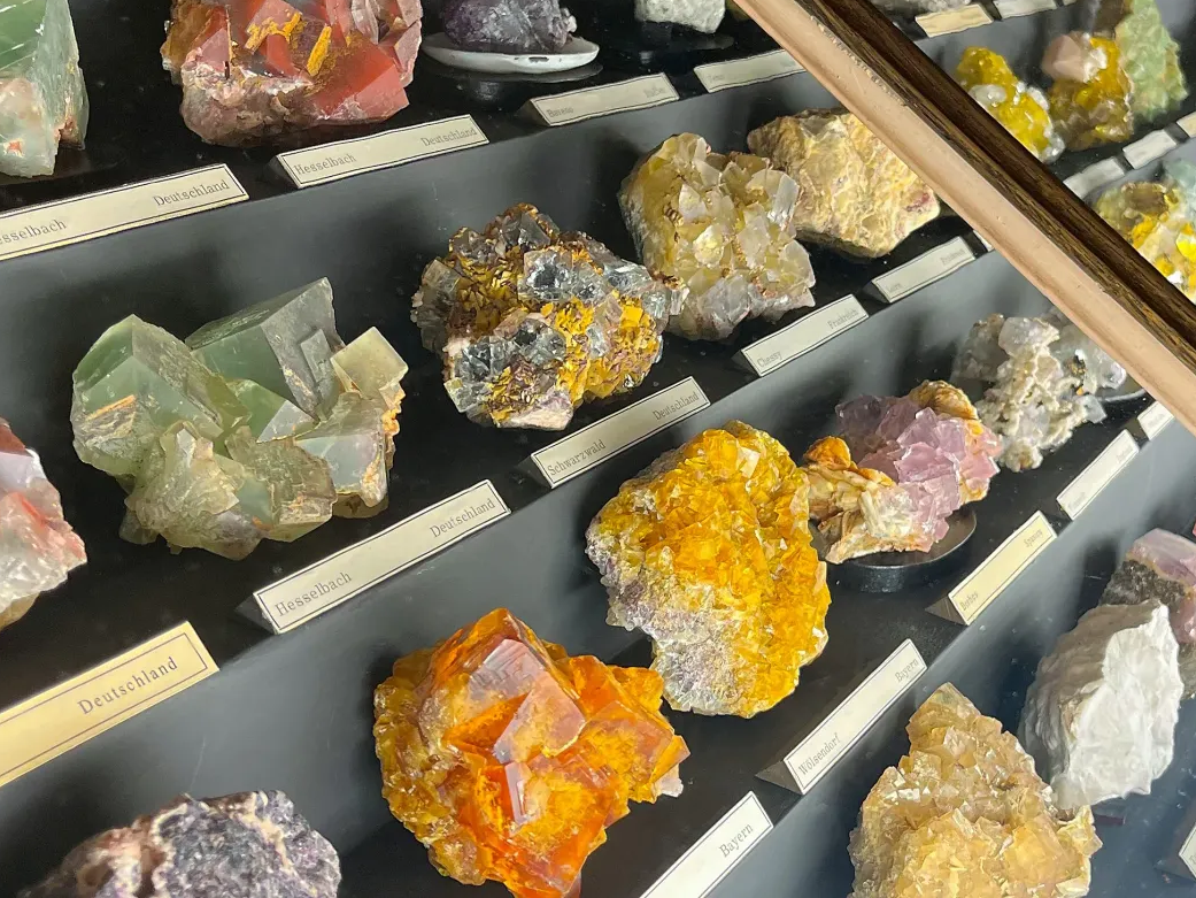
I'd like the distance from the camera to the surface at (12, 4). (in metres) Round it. 0.50
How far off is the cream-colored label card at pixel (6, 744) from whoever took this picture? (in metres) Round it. 0.40
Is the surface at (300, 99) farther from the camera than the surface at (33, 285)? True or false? true
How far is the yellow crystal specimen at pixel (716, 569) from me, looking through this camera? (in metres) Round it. 0.54
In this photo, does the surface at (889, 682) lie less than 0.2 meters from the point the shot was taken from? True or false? false
